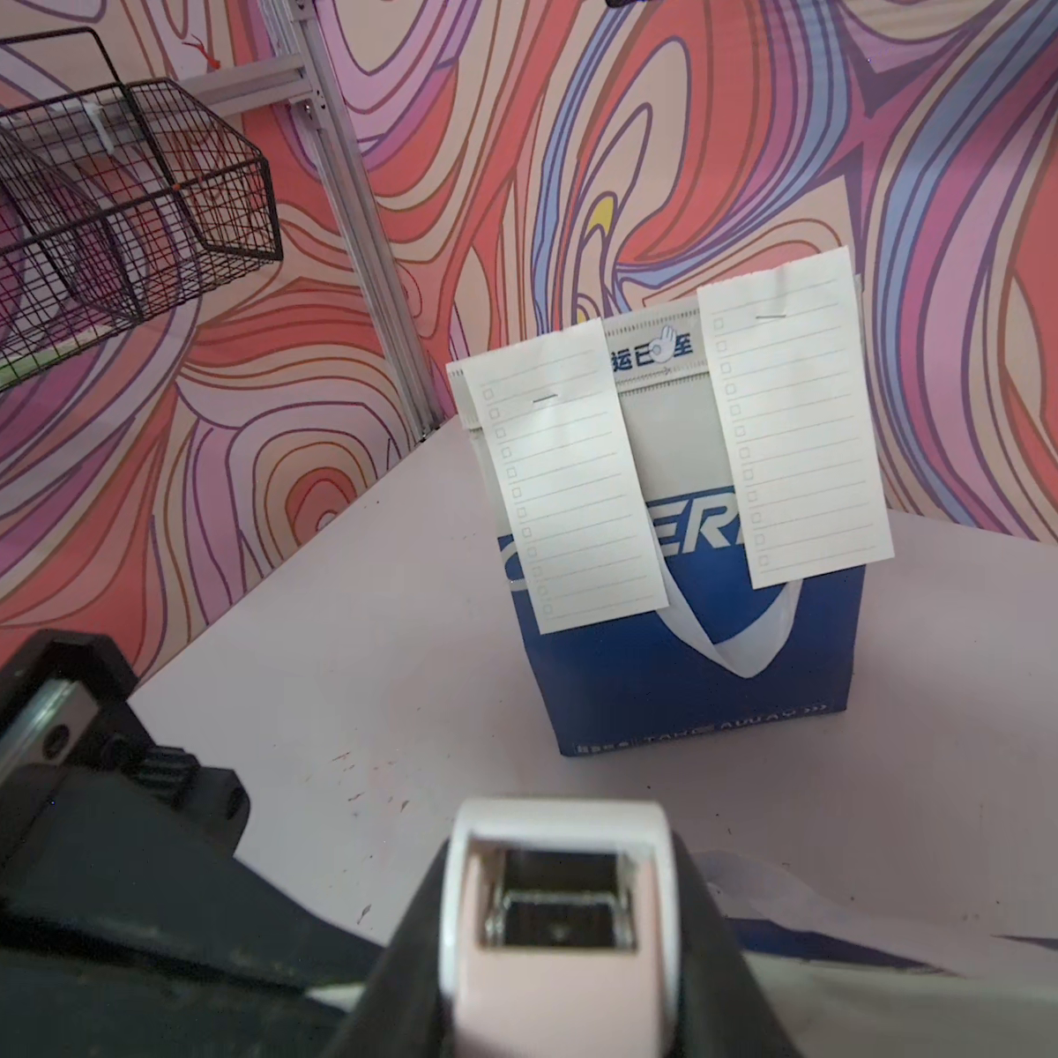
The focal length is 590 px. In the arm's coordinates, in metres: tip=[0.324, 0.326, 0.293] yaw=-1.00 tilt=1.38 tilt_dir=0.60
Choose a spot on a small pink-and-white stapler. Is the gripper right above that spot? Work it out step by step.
Small pink-and-white stapler: pixel (553, 830)
Where the gripper would land: below the picture
Gap right in the picture ≈ 0.002 m
Gap up in the picture ≈ -0.007 m (measured in the arm's xy plane; from this camera angle, the point appears above the landing spot)
Picture right, in the arm's axes = (cos(yaw), sin(yaw)) = (cos(-1.00), sin(-1.00)) = (0.540, -0.841)
Picture up, in the arm's axes = (-sin(yaw), cos(yaw)) = (0.841, 0.540)
Move = gap right * picture right + gap up * picture up = 0.002 * (0.540, -0.841) + (-0.007) * (0.841, 0.540) = (-0.005, -0.005) m
Target = tip + move = (0.324, 0.326) + (-0.005, -0.005) = (0.319, 0.321) m
Distance to move = sqrt((-0.005)^2 + (-0.005)^2) = 0.007 m
Lined up (within 0.02 m)? 0.007 < 0.02, so yes
